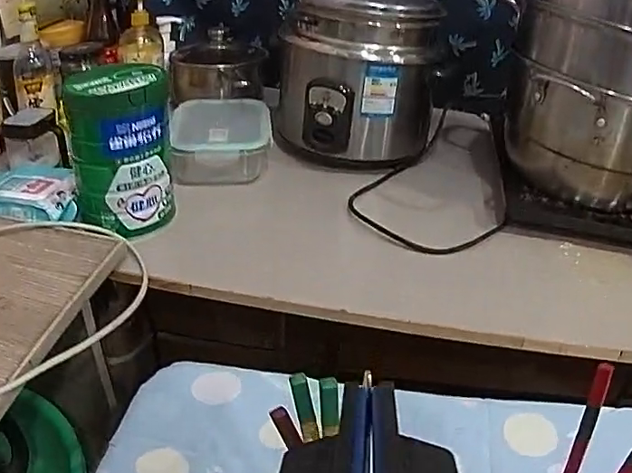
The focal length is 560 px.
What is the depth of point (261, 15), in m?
1.019
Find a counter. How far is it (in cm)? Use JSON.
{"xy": [550, 288], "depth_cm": 64.5}
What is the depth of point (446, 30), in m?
0.984
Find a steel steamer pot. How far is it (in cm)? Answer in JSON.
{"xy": [613, 82], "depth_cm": 62.1}
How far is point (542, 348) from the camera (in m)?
0.569
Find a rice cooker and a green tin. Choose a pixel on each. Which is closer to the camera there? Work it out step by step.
Rice cooker: at (359, 82), depth ≈ 74.6 cm
Green tin: at (120, 154), depth ≈ 56.6 cm
Compare the depths: 56.6 < 74.6
Answer: green tin
